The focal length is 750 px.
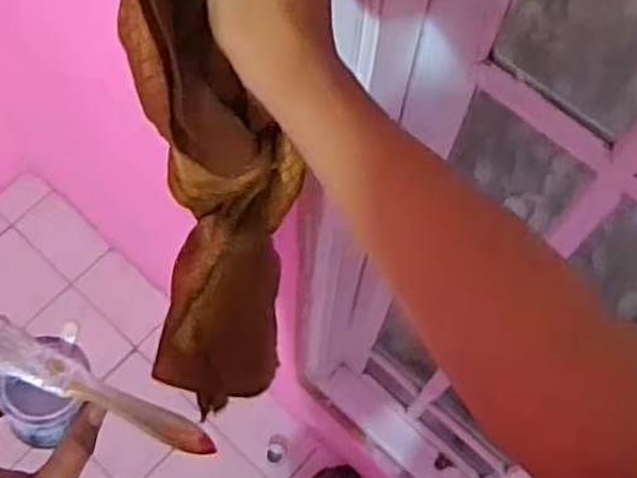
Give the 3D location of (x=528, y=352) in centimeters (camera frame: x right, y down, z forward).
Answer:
(9.4, 5.1, 33.8)

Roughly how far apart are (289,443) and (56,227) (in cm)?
105.5

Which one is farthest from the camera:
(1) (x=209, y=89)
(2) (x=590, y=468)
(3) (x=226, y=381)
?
(3) (x=226, y=381)

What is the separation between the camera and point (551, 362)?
0.333 m

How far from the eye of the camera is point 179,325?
2.311 feet

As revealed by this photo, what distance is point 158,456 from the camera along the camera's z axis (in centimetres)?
215.9

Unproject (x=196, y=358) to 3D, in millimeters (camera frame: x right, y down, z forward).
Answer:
(-118, 116, 721)

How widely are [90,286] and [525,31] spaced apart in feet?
6.746

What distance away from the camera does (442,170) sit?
0.345 meters

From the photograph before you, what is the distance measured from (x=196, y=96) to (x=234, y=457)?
1.903 m

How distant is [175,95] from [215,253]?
0.268 meters

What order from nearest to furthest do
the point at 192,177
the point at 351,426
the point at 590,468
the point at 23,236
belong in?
1. the point at 590,468
2. the point at 192,177
3. the point at 351,426
4. the point at 23,236

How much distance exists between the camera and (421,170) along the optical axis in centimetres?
34.5

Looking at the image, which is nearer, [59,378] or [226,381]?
[59,378]

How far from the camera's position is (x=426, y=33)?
62.8 cm

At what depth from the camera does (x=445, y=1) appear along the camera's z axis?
0.588 m

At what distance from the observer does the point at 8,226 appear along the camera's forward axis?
244.8 centimetres

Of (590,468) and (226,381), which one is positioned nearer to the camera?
(590,468)

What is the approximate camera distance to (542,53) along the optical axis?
755 mm

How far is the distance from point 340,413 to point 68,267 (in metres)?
1.190

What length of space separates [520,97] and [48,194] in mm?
2154

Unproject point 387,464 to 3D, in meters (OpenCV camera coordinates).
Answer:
(0.158, 0.517, 1.731)

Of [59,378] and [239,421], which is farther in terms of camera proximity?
[239,421]
